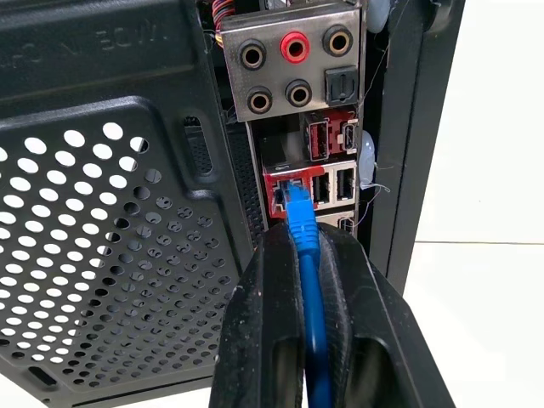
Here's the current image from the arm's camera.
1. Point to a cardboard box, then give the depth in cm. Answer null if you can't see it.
null
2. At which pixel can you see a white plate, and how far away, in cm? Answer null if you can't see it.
null
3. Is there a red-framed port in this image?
yes
